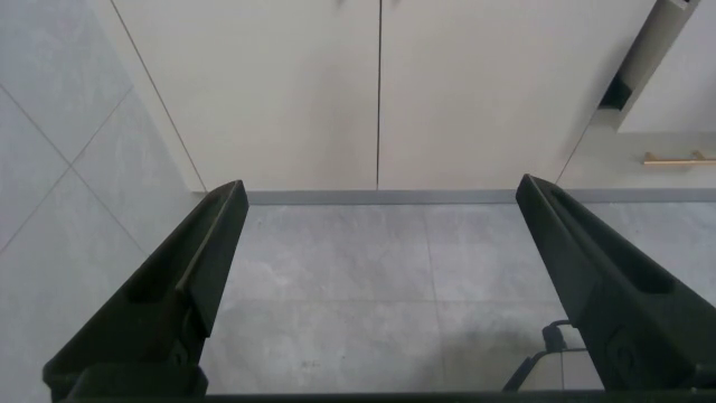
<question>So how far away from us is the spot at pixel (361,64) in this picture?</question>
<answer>around 24.8 inches</answer>
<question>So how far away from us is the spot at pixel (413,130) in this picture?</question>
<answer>around 29.1 inches</answer>
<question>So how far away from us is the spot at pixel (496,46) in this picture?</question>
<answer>around 23.7 inches</answer>
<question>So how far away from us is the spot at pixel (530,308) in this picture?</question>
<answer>around 32.3 inches</answer>
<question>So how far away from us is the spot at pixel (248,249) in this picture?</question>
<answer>around 36.7 inches</answer>
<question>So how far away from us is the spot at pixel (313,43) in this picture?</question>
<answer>around 23.7 inches</answer>
